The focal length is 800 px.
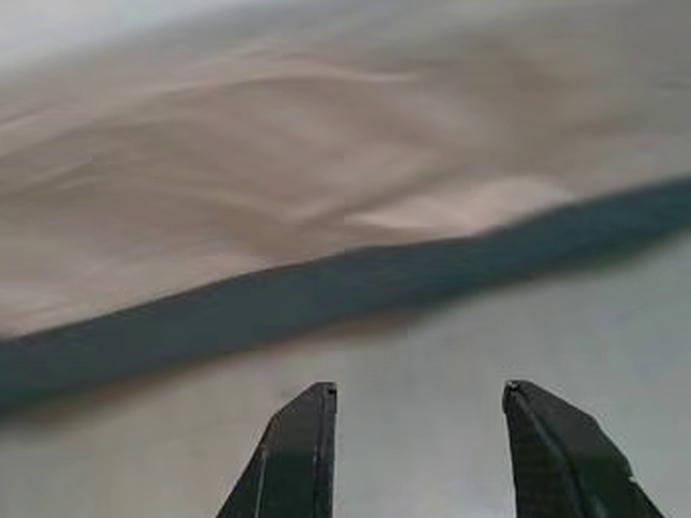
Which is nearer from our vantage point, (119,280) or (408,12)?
(408,12)

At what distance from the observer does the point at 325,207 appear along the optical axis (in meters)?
0.530

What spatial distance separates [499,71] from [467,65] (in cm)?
2.4

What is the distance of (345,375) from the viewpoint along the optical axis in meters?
0.769

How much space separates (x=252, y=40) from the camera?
16.87 inches

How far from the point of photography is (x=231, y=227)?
1.706 ft

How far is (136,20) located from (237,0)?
5.3 cm

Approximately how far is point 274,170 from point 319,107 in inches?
2.01

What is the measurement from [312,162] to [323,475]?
1.380 ft

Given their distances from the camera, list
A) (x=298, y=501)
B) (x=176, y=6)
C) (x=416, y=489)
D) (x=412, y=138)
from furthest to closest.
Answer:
(x=416, y=489)
(x=412, y=138)
(x=176, y=6)
(x=298, y=501)

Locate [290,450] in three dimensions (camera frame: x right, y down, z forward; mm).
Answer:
(-6, 22, 88)

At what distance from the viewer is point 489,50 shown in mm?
468

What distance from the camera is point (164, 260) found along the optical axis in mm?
526

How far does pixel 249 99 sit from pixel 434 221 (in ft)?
0.595

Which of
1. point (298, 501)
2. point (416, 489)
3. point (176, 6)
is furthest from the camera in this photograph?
point (416, 489)

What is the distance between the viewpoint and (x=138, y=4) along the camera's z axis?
0.419m

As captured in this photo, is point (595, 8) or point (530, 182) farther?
point (530, 182)

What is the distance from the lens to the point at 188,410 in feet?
2.529

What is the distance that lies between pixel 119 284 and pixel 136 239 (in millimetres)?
42

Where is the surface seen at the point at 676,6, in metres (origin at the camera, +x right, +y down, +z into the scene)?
(0.198, -0.150, 0.480)

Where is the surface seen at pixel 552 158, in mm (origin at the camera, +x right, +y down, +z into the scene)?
(147, -70, 566)

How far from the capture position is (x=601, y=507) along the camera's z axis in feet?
0.255
